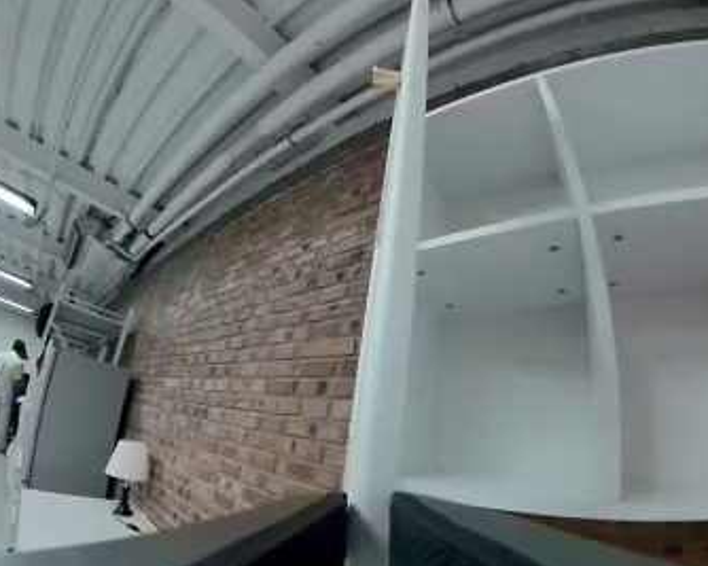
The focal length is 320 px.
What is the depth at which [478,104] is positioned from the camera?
0.548m

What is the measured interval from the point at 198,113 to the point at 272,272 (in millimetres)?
1246

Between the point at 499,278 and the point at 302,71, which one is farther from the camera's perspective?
the point at 302,71

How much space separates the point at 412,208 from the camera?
12.2 cm

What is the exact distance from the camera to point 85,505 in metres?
1.053

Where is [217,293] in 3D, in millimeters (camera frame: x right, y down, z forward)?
(-681, 41, 1540)

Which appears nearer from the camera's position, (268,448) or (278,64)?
(268,448)

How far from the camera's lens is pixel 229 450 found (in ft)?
3.209

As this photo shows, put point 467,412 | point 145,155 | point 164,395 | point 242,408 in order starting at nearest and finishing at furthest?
point 467,412
point 242,408
point 164,395
point 145,155

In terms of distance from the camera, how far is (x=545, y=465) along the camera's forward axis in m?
0.398

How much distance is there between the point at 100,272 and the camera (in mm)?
3210

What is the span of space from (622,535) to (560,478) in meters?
0.160

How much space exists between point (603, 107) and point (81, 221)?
364.8cm

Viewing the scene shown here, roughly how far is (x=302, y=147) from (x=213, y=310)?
0.912 meters

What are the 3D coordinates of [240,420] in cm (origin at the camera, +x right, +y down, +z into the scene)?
(-39.8, 46.6, 100.6)

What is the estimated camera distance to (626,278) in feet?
1.312

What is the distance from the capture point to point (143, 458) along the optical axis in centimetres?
126.0
